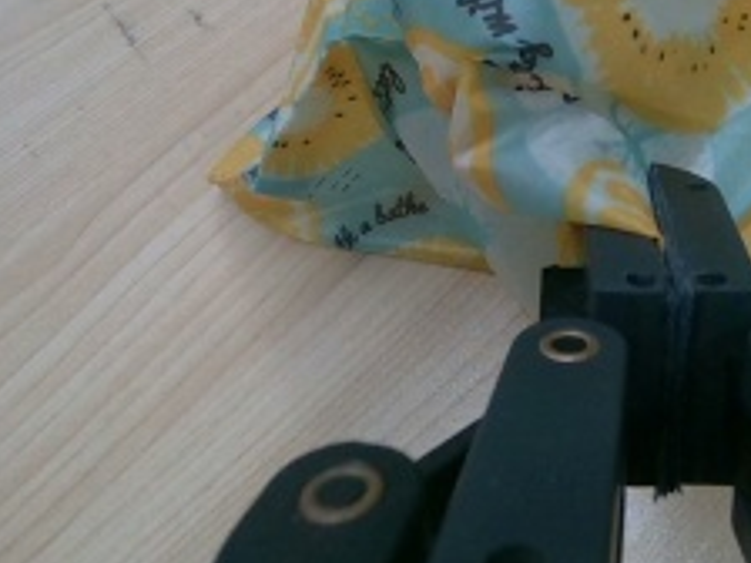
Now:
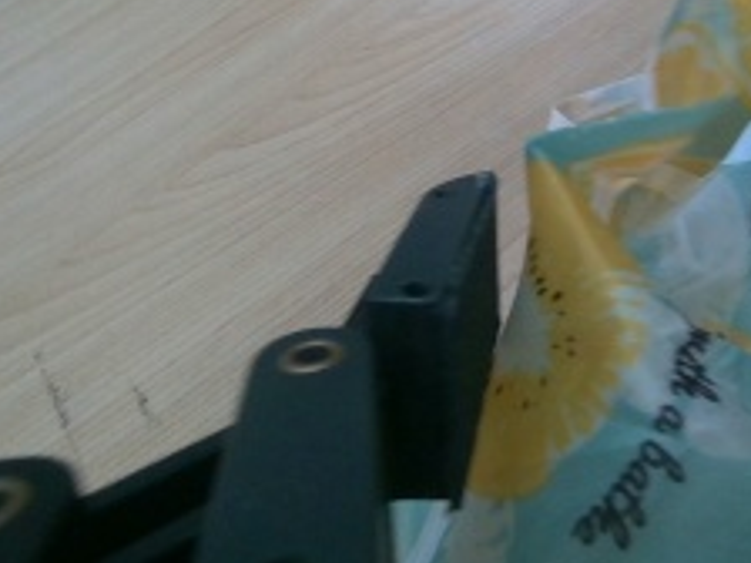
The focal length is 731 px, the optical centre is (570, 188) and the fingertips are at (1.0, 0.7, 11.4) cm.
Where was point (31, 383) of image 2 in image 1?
[102, 23]
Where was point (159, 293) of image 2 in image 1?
out of view
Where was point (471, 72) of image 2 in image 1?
out of view
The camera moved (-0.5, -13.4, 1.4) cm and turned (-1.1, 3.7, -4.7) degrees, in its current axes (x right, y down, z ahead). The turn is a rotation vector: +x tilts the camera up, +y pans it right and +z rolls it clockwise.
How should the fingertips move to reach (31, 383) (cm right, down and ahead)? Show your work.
In image 1: (102, 23)
Lens distortion: small
With the camera's turn undone = (102, 23) rotated by (1.1, -3.7, 4.7) degrees = (47, -41)
Parallax in y = -41 - 383 = -424 px
Pixels from centre = -41 - 188 = -229 px
Depth = (focal length * move down - pixels from centre * move ahead) / parallax = (731 * (-13.4) - (-229) * 1.4) / (-424) = (-9795.4 - (-320.6)) / (-424) = -9474.8 / (-424) = 22.3 cm
Right of the camera: about -16.6 cm
Down from the camera: about 6.1 cm
From the fingertips = (right, down, depth) - fingertips = (-16.6, 6.1, 22.3) - (1.0, 0.7, 11.4) = (-17.6, 5.4, 10.9) cm
If I closed now, would that point be between the fingertips? no
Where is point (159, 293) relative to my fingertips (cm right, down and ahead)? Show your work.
In image 1: out of view, so can't triangulate
Depth: about 23.1 cm
Right of the camera = (x - centre x) * depth / focal length = (159 - 570) * 23.1 / 731 = -13.0 cm
Down from the camera = (y - centre y) * depth / focal length = (293 - 188) * 23.1 / 731 = 3.3 cm
From the fingertips = (right, down, depth) - fingertips = (-13.0, 3.3, 23.1) - (1.0, 0.7, 11.4) = (-14.0, 2.6, 11.7) cm
If I closed now, would that point be between the fingertips? no
